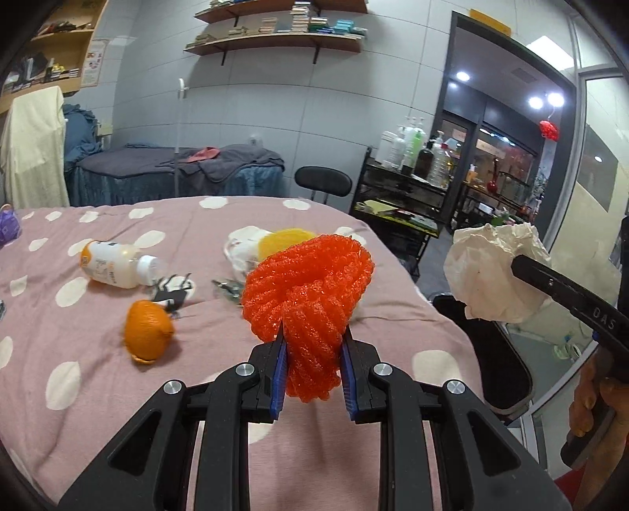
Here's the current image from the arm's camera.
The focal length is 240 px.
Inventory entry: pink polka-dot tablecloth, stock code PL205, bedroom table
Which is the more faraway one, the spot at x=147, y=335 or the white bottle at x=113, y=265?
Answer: the white bottle
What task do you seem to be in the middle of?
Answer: Clearing items off the table
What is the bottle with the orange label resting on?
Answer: The bottle is lying on the pink polka-dot tablecloth.
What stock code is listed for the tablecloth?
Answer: PL205
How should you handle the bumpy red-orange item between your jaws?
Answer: Grip it gently, without crushing it
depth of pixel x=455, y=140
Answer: approx. 340.8 centimeters
